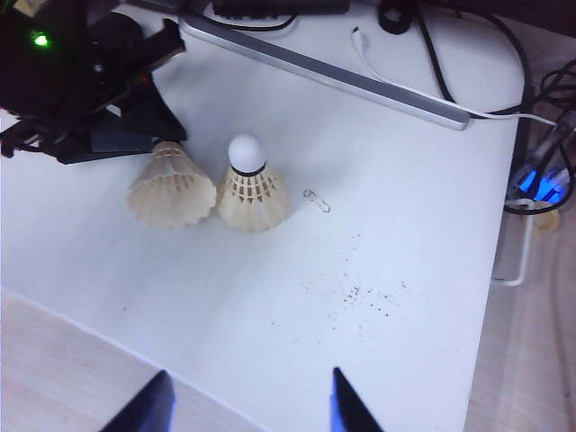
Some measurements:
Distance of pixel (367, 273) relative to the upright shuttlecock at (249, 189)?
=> 0.115 m
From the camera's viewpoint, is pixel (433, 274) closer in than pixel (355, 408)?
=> No
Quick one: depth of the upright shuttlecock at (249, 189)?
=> 0.303 m
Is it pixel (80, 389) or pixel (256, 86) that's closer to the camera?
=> Pixel (80, 389)
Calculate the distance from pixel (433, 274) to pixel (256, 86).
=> 0.245 m
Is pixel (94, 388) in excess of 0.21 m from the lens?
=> Yes
